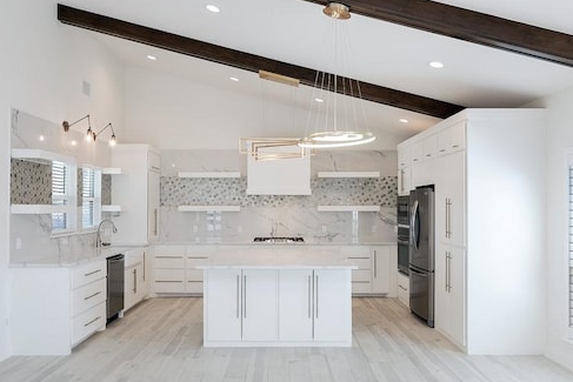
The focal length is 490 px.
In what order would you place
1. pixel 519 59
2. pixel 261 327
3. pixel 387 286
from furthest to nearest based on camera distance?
pixel 387 286 → pixel 261 327 → pixel 519 59

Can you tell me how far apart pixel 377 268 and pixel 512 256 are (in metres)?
3.02

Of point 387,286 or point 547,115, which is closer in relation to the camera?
point 547,115

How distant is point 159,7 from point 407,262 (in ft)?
14.9

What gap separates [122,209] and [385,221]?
4.11 m

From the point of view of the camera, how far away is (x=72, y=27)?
19.4 ft

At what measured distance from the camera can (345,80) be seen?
231 inches

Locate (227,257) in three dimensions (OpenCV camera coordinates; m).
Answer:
(-0.60, 0.69, 4.99)

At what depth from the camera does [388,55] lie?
467cm

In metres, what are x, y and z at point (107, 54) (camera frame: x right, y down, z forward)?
(-2.61, -1.99, 7.12)

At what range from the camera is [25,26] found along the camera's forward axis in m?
4.90

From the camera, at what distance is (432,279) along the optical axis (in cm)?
561

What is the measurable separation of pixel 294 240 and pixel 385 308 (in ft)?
5.79

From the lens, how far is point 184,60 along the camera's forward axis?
682 cm

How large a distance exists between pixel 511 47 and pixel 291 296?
289 cm

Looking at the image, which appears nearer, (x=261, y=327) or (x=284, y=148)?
(x=261, y=327)

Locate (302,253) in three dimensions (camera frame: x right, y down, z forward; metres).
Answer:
(0.18, 0.69, 5.40)

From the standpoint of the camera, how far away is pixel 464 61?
438cm

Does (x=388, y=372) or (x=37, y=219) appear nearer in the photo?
(x=388, y=372)

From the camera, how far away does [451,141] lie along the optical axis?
201 inches

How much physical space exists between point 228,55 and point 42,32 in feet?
6.63

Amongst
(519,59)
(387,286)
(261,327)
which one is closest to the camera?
(519,59)

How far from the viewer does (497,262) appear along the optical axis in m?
4.66
